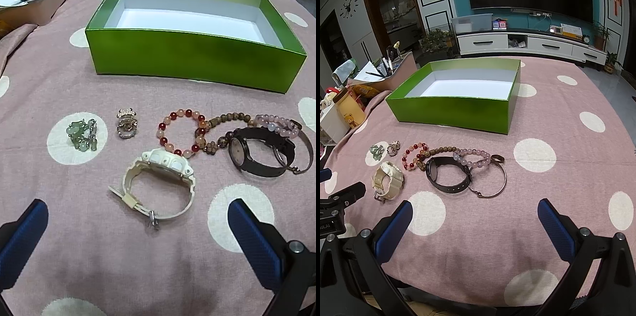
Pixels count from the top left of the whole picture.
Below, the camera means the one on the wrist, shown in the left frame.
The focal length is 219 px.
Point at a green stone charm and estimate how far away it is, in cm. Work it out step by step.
Pixel: (82, 134)
Endpoints: (81, 120), (82, 152)
Size in pixels = √((82 − 81)² + (152 − 120)²) = 32 px
Physical size ≈ 3.5 cm
Depth = focal length × physical size ÷ size in pixels = 219 × 3.5 ÷ 32 = 24.0 cm
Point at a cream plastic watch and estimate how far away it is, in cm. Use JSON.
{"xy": [159, 184], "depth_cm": 20.9}
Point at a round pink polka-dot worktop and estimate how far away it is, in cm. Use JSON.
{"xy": [23, 79], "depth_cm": 30.2}
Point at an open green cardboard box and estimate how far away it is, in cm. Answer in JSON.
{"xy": [194, 54], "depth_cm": 23.8}
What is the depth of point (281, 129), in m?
0.196
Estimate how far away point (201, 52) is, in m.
0.234
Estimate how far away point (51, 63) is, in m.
0.317
